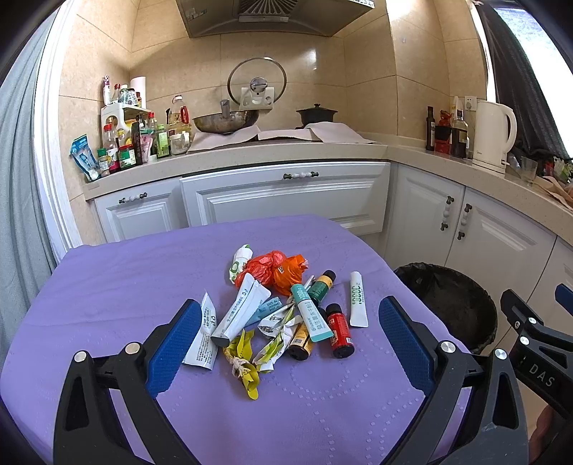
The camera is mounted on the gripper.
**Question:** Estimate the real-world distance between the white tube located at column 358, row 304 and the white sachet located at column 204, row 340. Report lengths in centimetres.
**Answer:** 19.4 cm

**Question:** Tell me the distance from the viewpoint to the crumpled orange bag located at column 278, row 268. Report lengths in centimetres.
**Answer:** 30.0 cm

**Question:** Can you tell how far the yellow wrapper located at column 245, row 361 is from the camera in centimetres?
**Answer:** 19.0 cm

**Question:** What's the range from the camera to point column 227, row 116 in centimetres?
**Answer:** 73.7 cm

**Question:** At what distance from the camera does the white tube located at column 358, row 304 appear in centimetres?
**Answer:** 26.8 cm

